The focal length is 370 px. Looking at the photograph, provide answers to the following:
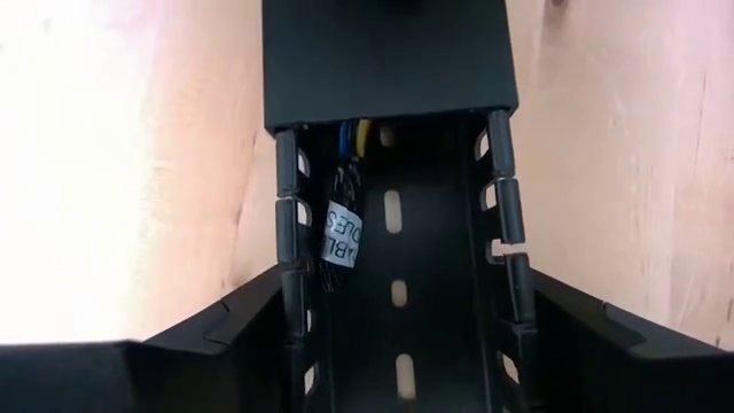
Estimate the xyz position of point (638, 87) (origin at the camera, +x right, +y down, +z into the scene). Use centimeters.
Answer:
(8.8, -4.0, 12.0)

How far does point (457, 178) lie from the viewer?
0.370 ft

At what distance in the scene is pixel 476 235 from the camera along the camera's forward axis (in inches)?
4.12

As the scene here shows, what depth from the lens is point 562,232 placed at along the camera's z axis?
11.6 centimetres

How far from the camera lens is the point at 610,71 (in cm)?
12.2

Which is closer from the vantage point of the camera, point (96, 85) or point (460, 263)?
point (460, 263)

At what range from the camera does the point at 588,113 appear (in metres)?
0.120

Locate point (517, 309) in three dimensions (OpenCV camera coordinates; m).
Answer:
(0.032, 0.021, 0.080)

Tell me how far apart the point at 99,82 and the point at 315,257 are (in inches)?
4.45

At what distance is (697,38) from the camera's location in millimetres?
121

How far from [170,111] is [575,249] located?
0.475 ft

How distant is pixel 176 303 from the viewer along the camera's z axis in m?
0.123

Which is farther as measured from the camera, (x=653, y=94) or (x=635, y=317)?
(x=653, y=94)

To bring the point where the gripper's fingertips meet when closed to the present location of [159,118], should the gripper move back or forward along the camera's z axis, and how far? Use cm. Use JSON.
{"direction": "forward", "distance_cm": 2.3}

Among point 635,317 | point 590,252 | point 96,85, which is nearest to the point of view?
point 635,317

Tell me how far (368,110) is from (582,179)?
0.078m

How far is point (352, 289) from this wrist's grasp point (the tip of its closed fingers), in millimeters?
16

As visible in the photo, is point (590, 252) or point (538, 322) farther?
point (590, 252)

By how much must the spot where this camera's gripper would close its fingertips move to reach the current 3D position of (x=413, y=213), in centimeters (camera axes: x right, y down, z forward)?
(0.3, -1.8, 0.2)

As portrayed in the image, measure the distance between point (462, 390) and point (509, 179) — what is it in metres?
0.063

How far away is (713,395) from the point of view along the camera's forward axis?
0.045 m

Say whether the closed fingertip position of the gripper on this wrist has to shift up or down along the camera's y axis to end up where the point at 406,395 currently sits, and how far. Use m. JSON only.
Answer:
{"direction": "down", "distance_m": 0.034}

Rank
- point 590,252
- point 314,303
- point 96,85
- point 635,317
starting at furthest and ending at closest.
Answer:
1. point 96,85
2. point 590,252
3. point 314,303
4. point 635,317

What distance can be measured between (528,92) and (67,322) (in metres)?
0.174

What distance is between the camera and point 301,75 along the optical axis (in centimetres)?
8.2

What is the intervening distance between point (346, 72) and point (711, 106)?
12.0cm

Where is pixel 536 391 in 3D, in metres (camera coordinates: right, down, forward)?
(0.036, 0.039, 0.080)
